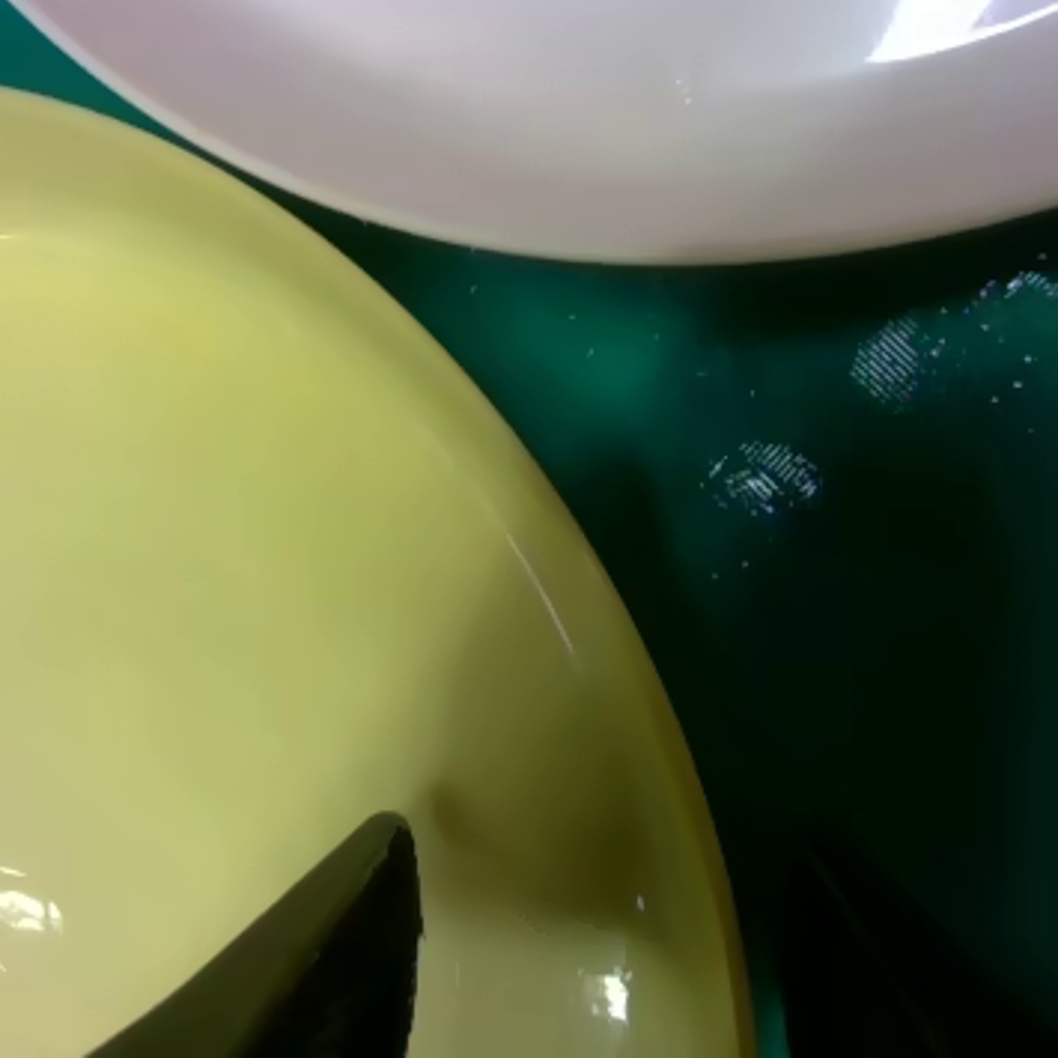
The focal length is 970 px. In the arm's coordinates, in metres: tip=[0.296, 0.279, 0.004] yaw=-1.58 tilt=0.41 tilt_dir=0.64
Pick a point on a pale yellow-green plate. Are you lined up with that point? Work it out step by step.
Pale yellow-green plate: at (120, 526)
Going straight down, the gripper lands at: (602, 853)
Offset right in the image: about -0.061 m
Offset up in the image: about 0.031 m
Image right, in the arm's axes = (cos(yaw), sin(yaw)) = (cos(-1.58), sin(-1.58)) = (-0.009, -1.000)
Image up, in the arm's axes = (-sin(yaw), cos(yaw)) = (1.000, -0.009)
Move = offset right * image right + offset up * image up = -0.061 * (-0.009, -1.000) + 0.031 * (1.000, -0.009) = (0.032, 0.061) m
New position = tip + move = (0.296, 0.279) + (0.032, 0.061) = (0.328, 0.340) m
Distance to move = sqrt(0.032^2 + 0.061^2) = 0.069 m
Lined up (within 0.02 m)? 0.069 >= 0.02, so no
